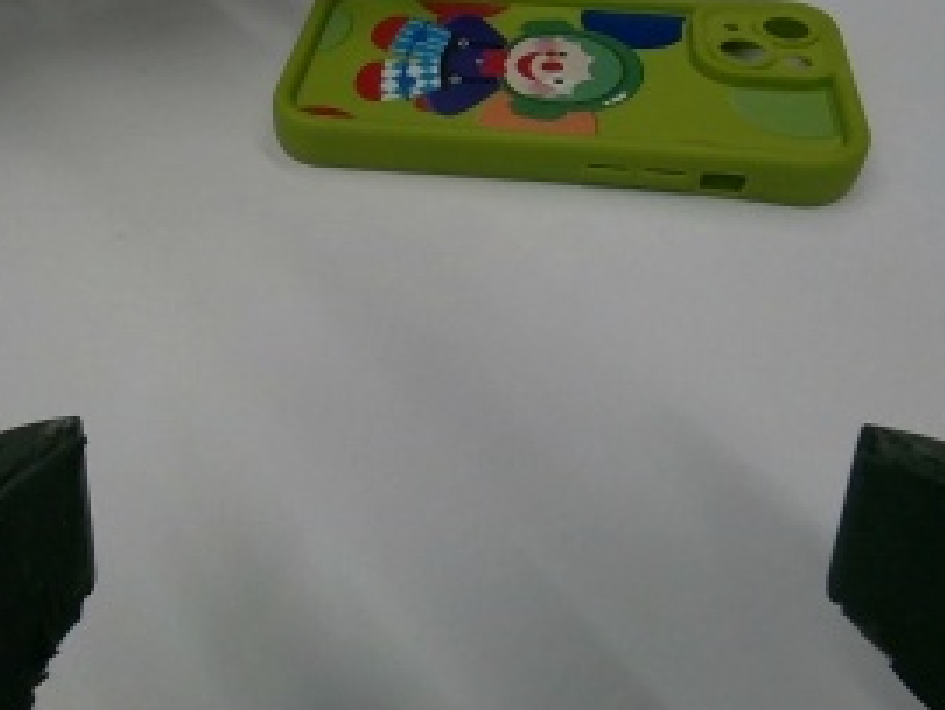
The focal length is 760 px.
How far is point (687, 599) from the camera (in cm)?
13.2
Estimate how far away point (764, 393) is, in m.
0.156
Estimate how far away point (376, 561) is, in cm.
14.0
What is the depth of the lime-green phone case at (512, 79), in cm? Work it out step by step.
True size ~ 14.9 cm
Edges: (292, 62), (860, 108)
Apparent size = sqrt((860 - 292)**2 + (108 - 62)**2) = 570 px
Distance from the camera = focal length * true size / apparent size = 760 * 14.9 / 570 = 19.9 cm
